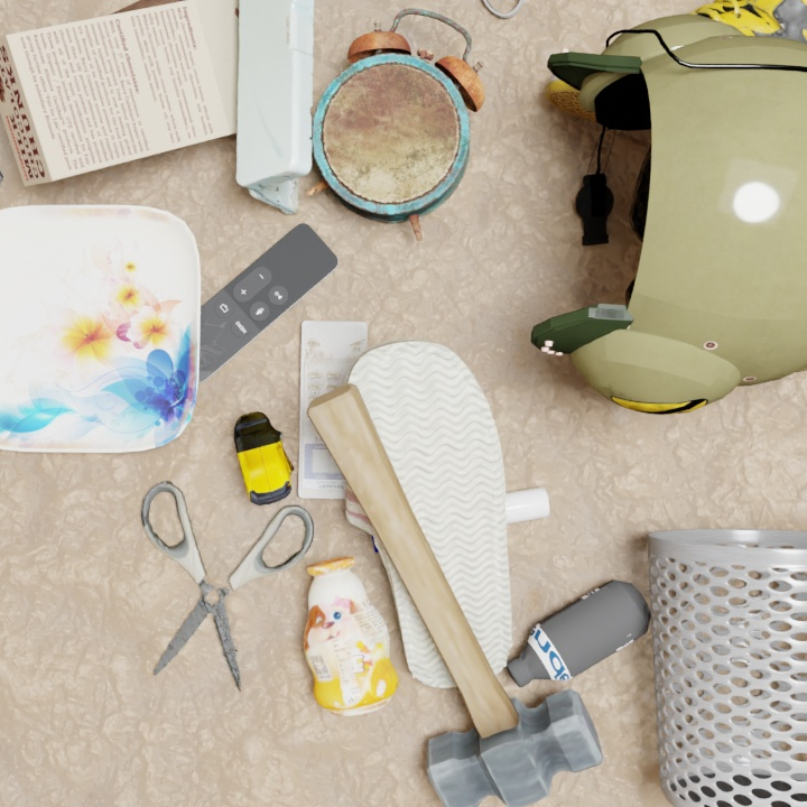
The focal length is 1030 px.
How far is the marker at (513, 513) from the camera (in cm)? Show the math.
Edge pixels: (349, 514), (550, 506)
Physical size across the view ≈ 15.1 cm
Size in the image = √((550 - 349)² + (514 - 506)²) = 201 px
Depth = focal length · physical size / size in the image = 1030 · 15.1 / 201 = 77.4 cm
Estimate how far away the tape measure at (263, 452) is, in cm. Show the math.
Edge pixels: (251, 412), (275, 502)
Physical size across the view ≈ 6.8 cm
Size in the image = √((275 - 251)² + (502 - 412)²) = 93 px
Depth = focal length · physical size / size in the image = 1030 · 6.8 / 93 = 75.3 cm
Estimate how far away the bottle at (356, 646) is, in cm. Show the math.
Edge pixels: (329, 559), (361, 714)
Physical size across the view ≈ 11.5 cm
Size in the image = √((361 - 329)² + (714 - 559)²) = 158 px
Depth = focal length · physical size / size in the image = 1030 · 11.5 / 158 = 75.0 cm
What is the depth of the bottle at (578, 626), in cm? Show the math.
Edge pixels: (511, 678), (644, 597)
Physical size across the view ≈ 11.4 cm
Size in the image = √((644 - 511)² + (678 - 597)²) = 156 px
Depth = focal length · physical size / size in the image = 1030 · 11.4 / 156 = 75.3 cm
